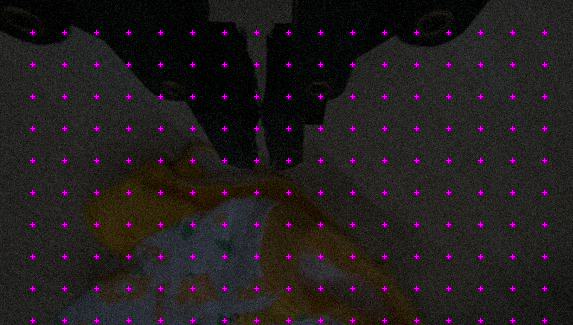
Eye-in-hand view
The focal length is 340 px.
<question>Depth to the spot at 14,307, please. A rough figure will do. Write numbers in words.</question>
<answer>Nine inches.</answer>
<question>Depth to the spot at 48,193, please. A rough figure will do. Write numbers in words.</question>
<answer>Seven inches.</answer>
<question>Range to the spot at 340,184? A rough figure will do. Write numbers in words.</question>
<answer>Eight inches.</answer>
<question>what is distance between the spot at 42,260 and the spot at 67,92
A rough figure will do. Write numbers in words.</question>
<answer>Five inches.</answer>
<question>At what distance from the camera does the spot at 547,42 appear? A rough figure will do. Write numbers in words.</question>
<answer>Six inches.</answer>
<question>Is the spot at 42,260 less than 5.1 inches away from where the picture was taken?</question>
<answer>No.</answer>
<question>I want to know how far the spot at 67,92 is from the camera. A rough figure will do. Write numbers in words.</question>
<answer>Six inches.</answer>
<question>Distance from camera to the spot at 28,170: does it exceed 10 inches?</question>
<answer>No.</answer>
